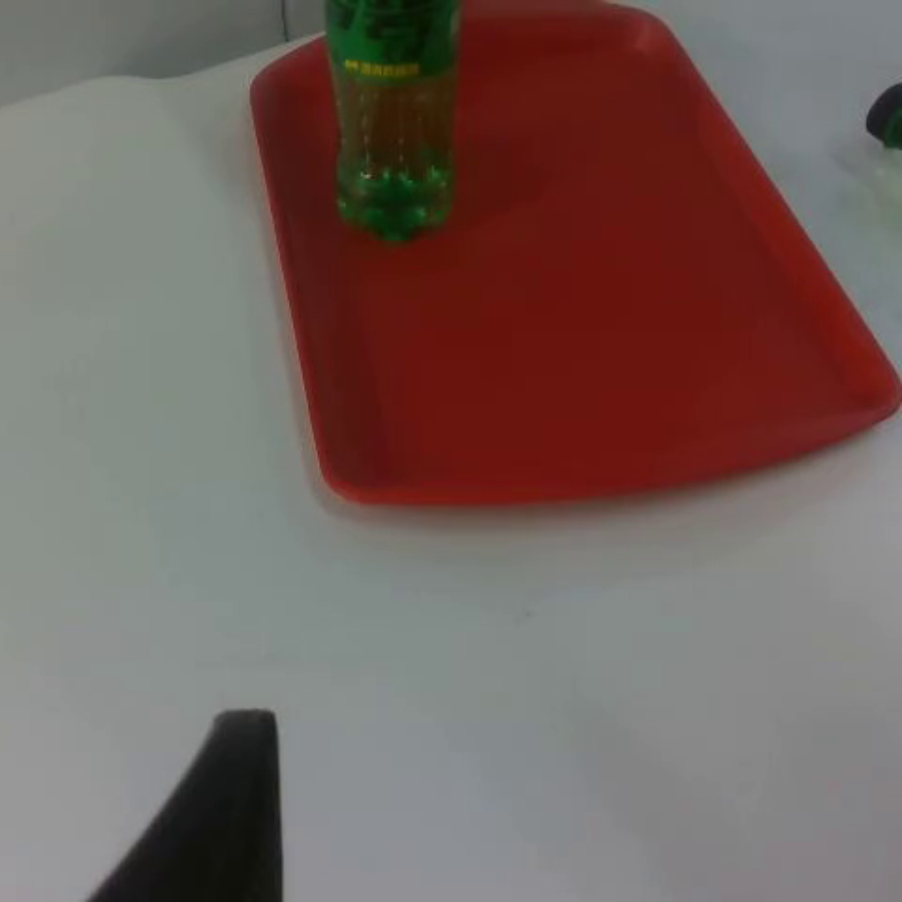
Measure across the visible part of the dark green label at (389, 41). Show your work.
Physical size ≈ 5.9 cm
Edges: (329, 41), (457, 41)
Apparent size = 457 − 329 = 128 px
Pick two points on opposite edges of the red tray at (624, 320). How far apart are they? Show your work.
Physical size ≈ 25.8 cm
Edges: (290, 297), (785, 204)
Apparent size = √((785 − 290)² + (297 − 204)²) = 504 px
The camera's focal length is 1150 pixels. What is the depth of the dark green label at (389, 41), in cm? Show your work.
Depth = focal length × physical size ÷ apparent size = 1150 × 5.9 ÷ 128 = 53.0 cm
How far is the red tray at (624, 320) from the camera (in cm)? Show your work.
Depth = focal length × physical size ÷ apparent size = 1150 × 25.8 ÷ 504 = 58.9 cm
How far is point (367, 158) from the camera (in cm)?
58.0
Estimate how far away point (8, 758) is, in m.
0.437
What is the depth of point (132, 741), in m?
0.438
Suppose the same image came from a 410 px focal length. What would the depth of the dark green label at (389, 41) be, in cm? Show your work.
Depth = focal length × physical size ÷ apparent size = 410 × 5.9 ÷ 128 = 18.9 cm
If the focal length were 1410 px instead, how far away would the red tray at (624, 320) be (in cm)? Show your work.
Depth = focal length × physical size ÷ apparent size = 1410 × 25.8 ÷ 504 = 72.2 cm
